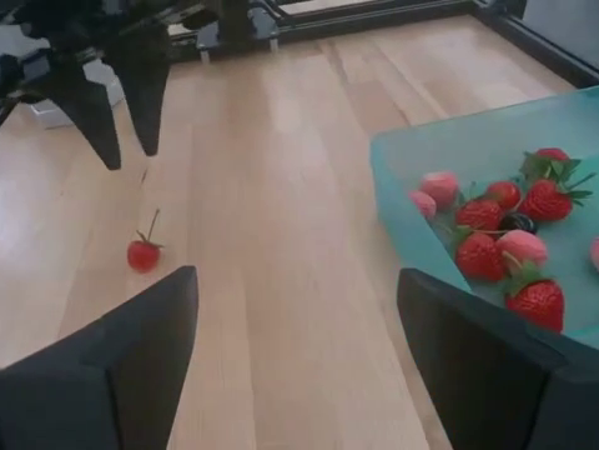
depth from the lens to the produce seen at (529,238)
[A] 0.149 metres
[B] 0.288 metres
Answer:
B
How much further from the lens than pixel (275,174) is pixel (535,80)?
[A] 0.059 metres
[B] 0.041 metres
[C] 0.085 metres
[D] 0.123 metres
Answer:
C
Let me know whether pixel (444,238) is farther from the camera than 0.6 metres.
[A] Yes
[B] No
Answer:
B
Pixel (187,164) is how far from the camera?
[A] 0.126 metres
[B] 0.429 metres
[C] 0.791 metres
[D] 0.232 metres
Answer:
B
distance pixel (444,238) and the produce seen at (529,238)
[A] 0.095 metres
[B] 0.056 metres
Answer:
B
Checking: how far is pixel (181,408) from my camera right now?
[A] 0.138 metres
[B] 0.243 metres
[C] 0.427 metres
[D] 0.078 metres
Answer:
B
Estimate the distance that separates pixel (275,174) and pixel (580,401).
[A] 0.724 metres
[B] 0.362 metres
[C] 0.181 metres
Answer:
B
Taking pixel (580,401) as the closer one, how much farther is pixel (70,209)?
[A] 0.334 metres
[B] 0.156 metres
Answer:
A
